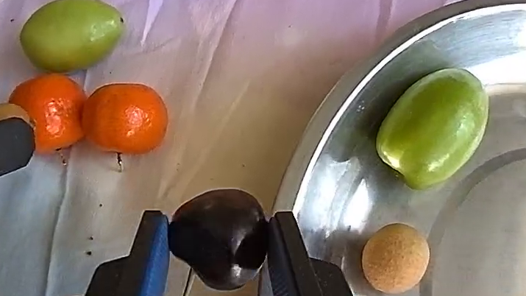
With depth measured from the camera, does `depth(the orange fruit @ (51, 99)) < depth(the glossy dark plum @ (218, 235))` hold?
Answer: No
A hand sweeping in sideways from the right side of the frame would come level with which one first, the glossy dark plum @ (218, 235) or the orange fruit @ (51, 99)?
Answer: The glossy dark plum
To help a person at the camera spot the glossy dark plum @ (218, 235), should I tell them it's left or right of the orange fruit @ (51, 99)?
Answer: Right
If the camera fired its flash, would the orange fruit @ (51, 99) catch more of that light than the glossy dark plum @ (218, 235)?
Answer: No
